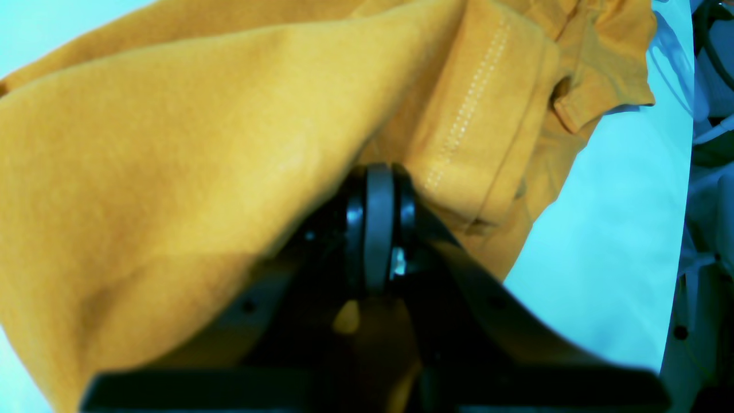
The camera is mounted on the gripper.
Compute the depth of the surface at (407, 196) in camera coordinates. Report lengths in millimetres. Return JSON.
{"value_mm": 97}
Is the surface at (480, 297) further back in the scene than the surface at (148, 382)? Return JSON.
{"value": true}
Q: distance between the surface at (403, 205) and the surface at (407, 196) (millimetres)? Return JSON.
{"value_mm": 3}
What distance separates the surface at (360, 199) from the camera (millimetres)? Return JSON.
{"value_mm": 97}
